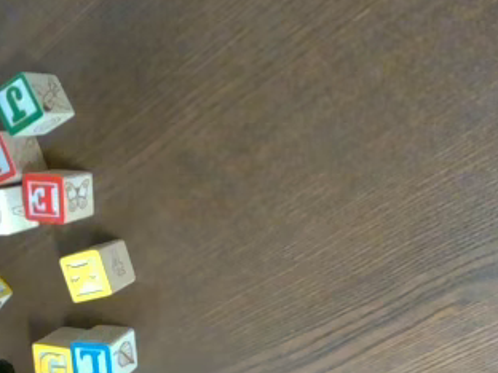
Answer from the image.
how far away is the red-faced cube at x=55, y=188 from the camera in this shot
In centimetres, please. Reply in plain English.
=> The image puts the red-faced cube at x=55, y=188 at a depth of 32.1 cm.
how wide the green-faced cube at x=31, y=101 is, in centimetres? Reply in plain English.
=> To fit around the green-faced cube at x=31, y=101, the fingers should spread 4.1 cm.
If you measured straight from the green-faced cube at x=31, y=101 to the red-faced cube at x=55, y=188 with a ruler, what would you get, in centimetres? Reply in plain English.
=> The actual distance between the green-faced cube at x=31, y=101 and the red-faced cube at x=55, y=188 is close to 5.5 cm.
